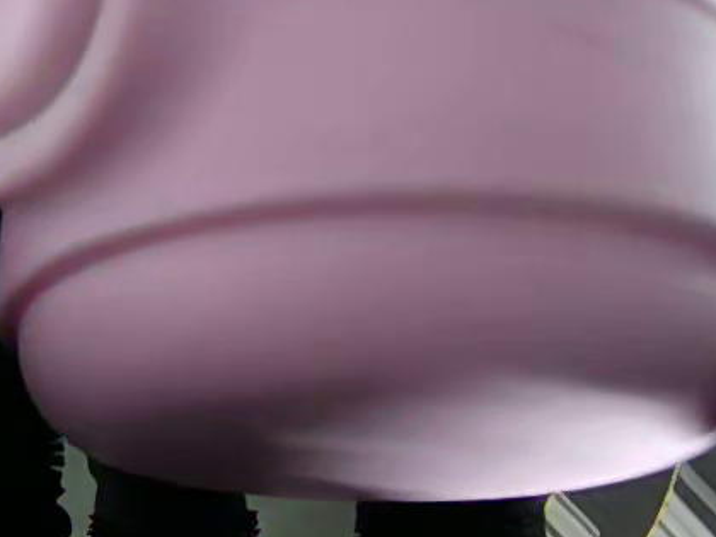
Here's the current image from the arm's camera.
[request] Tell me the distance from the viewpoint to the point at 582,106. A rough figure will do.
[reply] 7 centimetres
[request] Tell me the distance from the viewpoint to the point at 299,517. A rough figure will do.
[reply] 68 centimetres
[request] Tell me the distance from the viewpoint to the point at 381,176. A rough figure will do.
[reply] 7 centimetres
[request] Tell me the distance from the viewpoint to the point at 558,290. A rough figure will do.
[reply] 7 centimetres
[request] Tell me the distance from the viewpoint to the point at 406,79. A rough figure will do.
[reply] 7 centimetres
